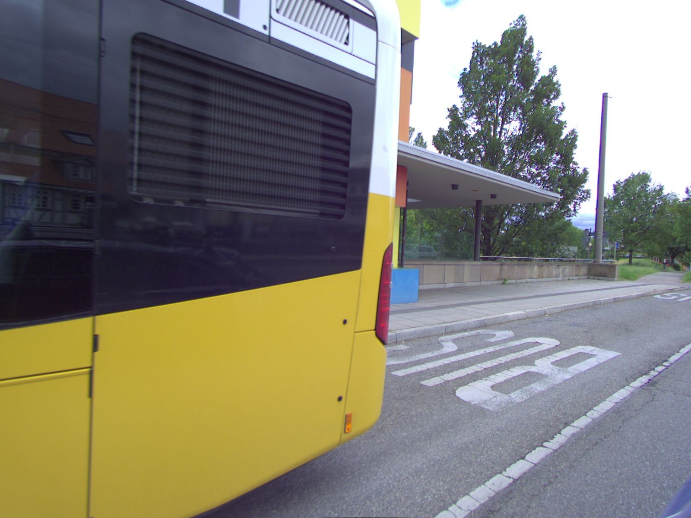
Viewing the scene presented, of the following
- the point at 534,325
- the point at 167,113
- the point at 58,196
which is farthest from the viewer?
the point at 534,325

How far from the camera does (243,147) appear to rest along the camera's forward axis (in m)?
2.04

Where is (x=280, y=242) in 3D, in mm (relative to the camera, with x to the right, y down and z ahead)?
(-314, -78, 2104)

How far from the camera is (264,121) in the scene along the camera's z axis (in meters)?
2.13

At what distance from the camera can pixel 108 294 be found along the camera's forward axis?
1.56 metres

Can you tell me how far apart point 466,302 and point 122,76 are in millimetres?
9284

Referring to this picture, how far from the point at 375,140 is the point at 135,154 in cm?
126

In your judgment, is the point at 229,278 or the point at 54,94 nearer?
the point at 54,94

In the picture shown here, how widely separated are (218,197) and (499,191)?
13.7 meters

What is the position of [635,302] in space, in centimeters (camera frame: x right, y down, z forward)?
(926, 134, 1323)

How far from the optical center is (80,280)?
5.16ft

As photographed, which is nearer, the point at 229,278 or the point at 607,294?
the point at 229,278

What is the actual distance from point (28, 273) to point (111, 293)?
0.27 meters

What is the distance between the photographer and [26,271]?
1.58m

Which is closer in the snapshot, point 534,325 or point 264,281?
point 264,281

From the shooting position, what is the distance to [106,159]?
1.62 m

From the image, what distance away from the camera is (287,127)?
2196 millimetres

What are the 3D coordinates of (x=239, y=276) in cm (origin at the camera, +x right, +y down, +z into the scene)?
(-47, 7, 193)

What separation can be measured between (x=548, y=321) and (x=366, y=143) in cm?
804

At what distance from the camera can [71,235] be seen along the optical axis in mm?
1555

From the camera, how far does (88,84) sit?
1.59m

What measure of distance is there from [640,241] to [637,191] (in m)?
7.34

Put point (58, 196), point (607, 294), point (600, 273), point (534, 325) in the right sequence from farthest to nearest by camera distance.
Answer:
point (600, 273) → point (607, 294) → point (534, 325) → point (58, 196)
